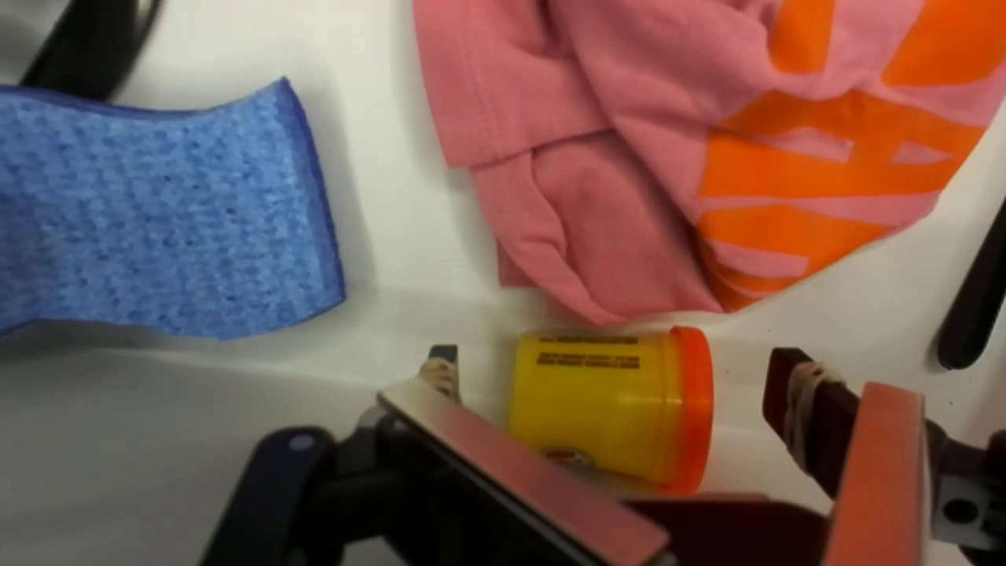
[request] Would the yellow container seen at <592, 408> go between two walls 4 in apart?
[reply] Yes
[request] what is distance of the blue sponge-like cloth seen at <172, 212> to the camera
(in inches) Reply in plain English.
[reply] The camera is 6.1 in from the blue sponge-like cloth seen at <172, 212>.
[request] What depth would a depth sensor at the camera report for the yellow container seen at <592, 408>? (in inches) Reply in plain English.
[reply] 6.5 in from the camera.
